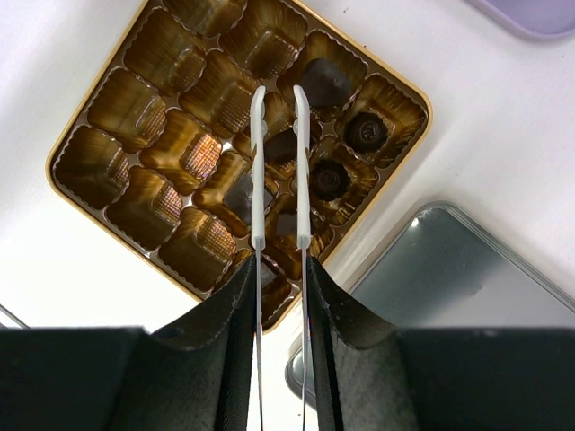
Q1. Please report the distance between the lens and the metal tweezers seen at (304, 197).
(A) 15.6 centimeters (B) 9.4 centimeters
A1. A

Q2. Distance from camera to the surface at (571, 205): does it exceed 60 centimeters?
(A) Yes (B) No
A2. B

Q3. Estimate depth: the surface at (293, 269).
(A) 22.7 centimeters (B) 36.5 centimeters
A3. A

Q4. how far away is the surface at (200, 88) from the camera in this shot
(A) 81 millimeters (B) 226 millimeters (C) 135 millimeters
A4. B

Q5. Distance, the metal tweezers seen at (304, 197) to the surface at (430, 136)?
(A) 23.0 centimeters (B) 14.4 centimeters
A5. B

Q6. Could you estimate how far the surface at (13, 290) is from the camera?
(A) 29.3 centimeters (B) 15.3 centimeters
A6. A

